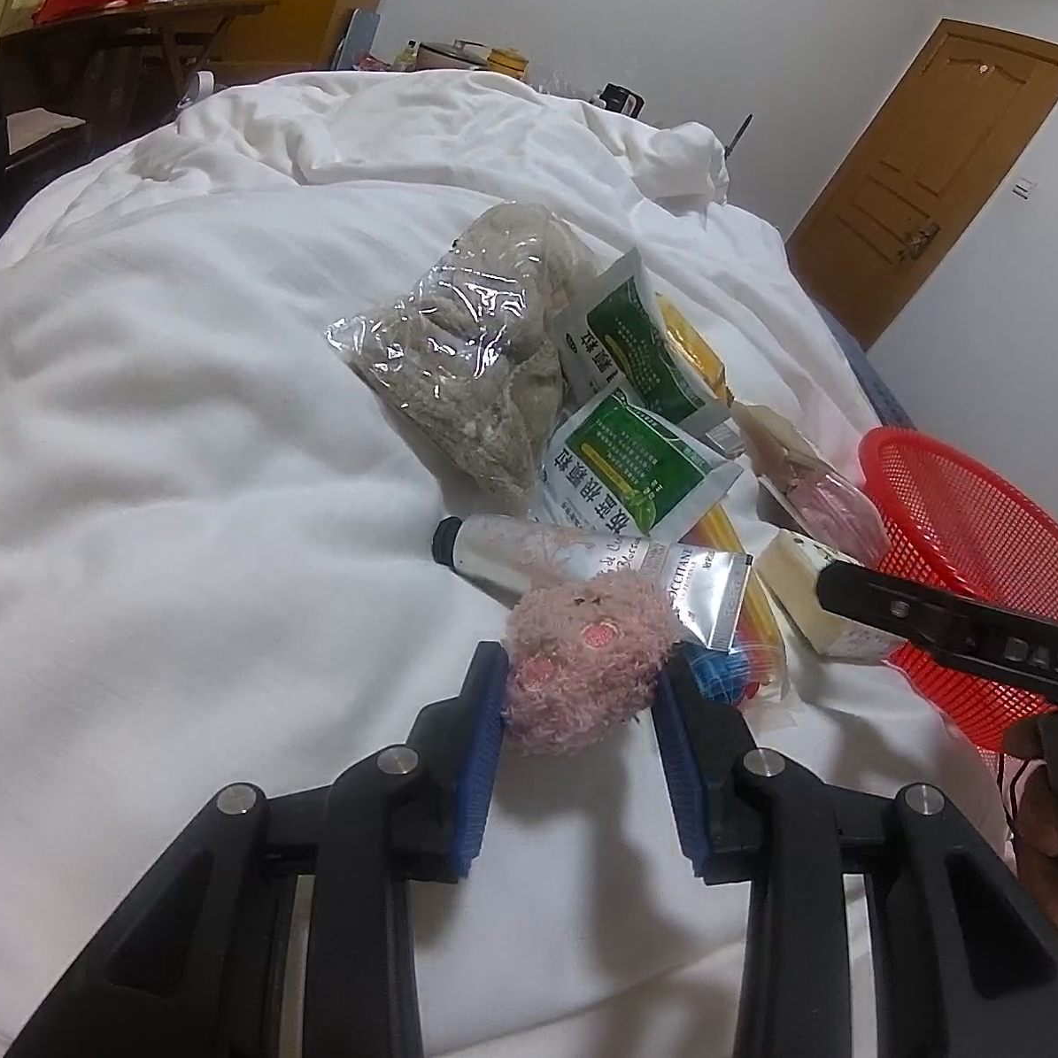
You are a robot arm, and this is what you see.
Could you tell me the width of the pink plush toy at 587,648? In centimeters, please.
approximately 3.1 cm
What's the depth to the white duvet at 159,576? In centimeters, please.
approximately 10.4 cm
